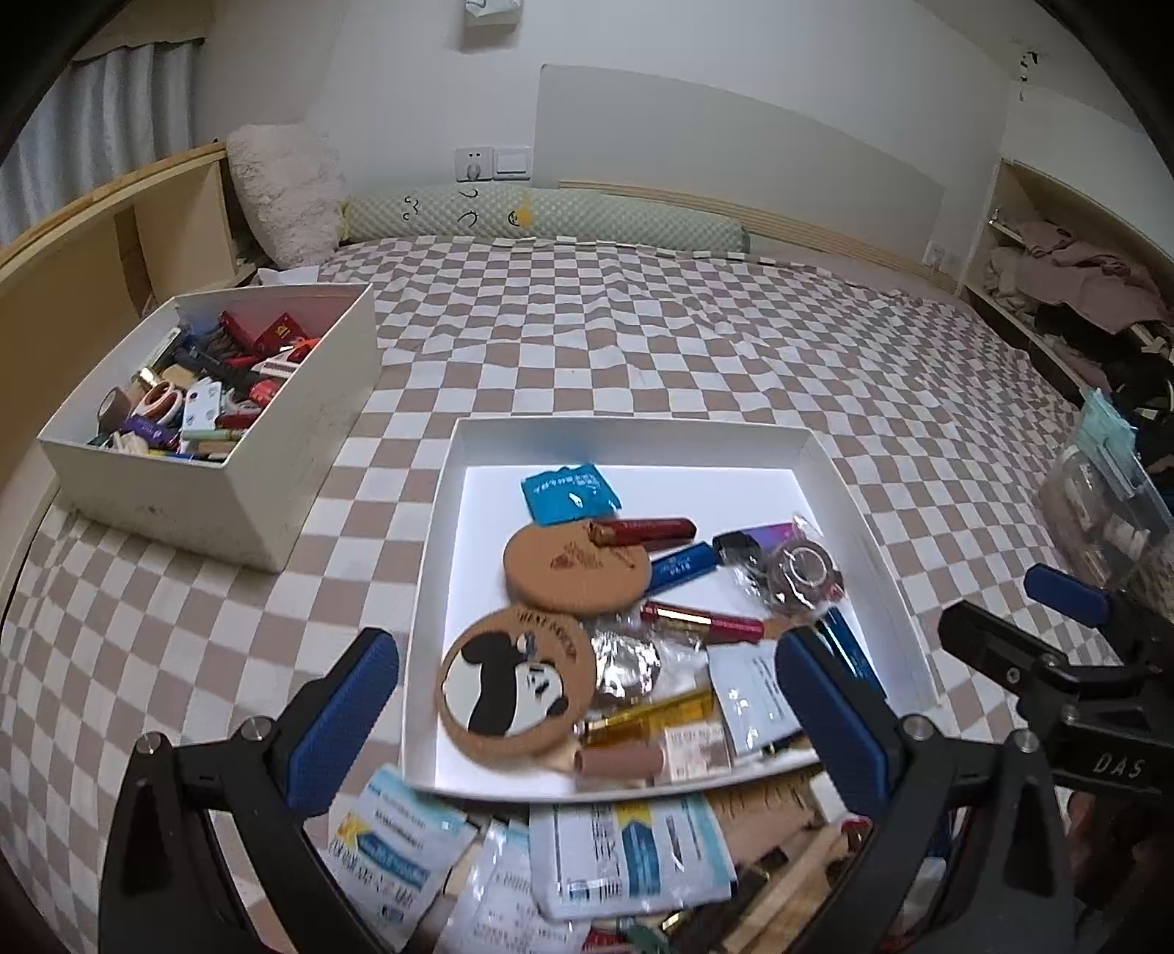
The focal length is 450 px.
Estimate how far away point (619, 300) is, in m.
0.612
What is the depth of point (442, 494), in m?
0.300
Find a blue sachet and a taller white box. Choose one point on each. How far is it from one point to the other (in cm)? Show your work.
Blue sachet: pixel (560, 494), depth ≈ 34.7 cm
Taller white box: pixel (242, 508), depth ≈ 22.7 cm
Offset across the image ≈ 19.9 cm
Depth offset = 34.7 - 22.7 = 12.0 cm
Straight-line distance = √(offset across the image² + depth offset²) = √(19.9² + 12.0²) = 23.2 cm
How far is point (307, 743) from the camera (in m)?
0.063
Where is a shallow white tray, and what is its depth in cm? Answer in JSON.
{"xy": [719, 475], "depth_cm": 38.9}
